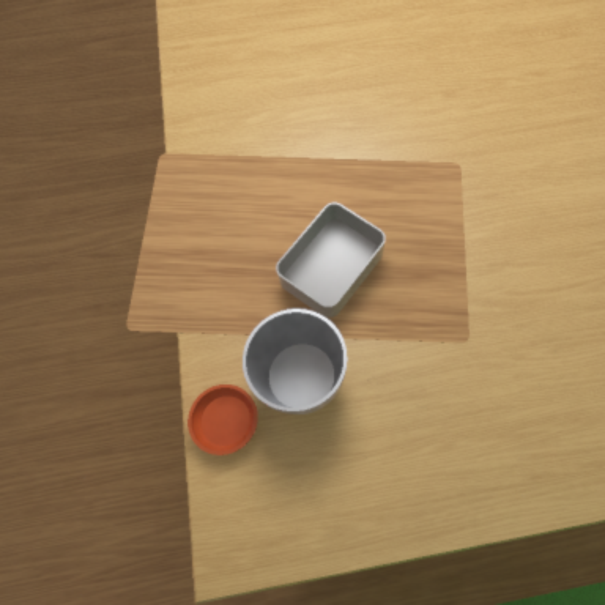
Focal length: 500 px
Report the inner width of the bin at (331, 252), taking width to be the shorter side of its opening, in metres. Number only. 0.07
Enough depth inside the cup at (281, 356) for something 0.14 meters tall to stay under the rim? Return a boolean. false
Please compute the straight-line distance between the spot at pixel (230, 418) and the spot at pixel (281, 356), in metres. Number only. 0.07
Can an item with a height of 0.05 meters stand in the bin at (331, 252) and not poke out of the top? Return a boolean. false
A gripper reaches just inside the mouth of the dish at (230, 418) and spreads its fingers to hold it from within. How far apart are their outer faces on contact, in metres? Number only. 0.06
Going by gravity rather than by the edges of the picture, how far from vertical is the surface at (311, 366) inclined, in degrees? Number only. 90
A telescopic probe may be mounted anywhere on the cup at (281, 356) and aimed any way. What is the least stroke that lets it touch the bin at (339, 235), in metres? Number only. 0.02
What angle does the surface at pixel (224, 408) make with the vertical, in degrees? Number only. 90
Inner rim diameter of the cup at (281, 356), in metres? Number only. 0.08
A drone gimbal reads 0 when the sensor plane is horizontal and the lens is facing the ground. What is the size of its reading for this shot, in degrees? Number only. 21
